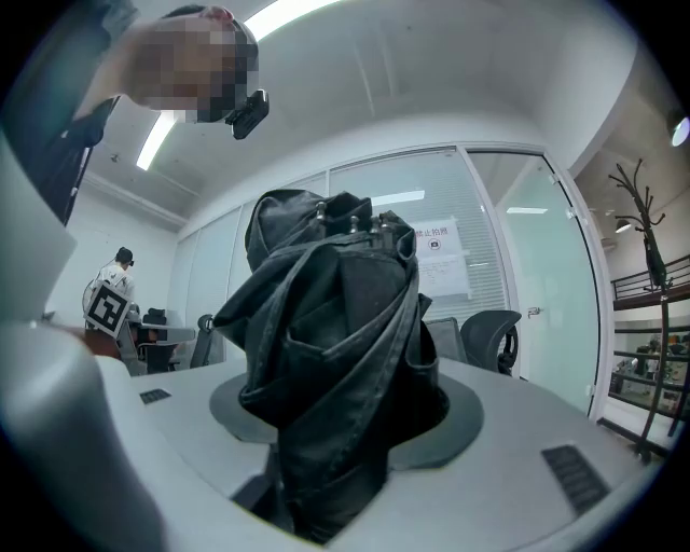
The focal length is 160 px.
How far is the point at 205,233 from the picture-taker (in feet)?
6.032

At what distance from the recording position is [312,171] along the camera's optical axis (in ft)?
4.301

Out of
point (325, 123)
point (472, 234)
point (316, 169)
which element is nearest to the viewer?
point (472, 234)

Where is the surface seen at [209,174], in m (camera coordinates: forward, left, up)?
(2.119, 2.439, 1.756)

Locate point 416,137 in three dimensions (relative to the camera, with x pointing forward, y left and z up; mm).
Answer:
(1034, -563, 1095)

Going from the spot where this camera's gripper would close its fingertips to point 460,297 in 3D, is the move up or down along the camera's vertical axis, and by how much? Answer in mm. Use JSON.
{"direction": "down", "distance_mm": 74}

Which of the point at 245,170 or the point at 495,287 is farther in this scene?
the point at 245,170

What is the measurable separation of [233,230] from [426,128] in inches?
83.32

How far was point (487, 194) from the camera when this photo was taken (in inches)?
30.58

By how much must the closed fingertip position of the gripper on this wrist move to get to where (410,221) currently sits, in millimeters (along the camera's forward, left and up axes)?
(823, -390, 365)

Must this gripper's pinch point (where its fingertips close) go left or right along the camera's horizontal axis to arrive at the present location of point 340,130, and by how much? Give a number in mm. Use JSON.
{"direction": "left", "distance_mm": 62}

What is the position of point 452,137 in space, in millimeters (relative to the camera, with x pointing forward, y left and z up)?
(931, -831, 1071)

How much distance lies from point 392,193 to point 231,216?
1801mm

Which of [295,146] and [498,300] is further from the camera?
[295,146]

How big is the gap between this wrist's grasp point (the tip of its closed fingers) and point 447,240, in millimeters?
955

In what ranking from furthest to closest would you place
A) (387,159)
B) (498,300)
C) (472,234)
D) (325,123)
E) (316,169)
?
(325,123)
(316,169)
(387,159)
(472,234)
(498,300)

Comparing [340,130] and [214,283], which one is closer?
[340,130]

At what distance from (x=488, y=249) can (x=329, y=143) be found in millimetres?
1591

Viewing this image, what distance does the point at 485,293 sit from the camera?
70.8cm

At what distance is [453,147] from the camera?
2.998 feet

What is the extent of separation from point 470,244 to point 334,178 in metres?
1.088

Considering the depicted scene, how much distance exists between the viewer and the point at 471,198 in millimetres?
823

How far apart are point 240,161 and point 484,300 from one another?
125.69 inches

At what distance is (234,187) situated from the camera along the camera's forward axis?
179.4cm

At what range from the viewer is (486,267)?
0.729 metres

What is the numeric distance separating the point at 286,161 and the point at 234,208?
82.3 cm

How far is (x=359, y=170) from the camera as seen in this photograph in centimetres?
115.0
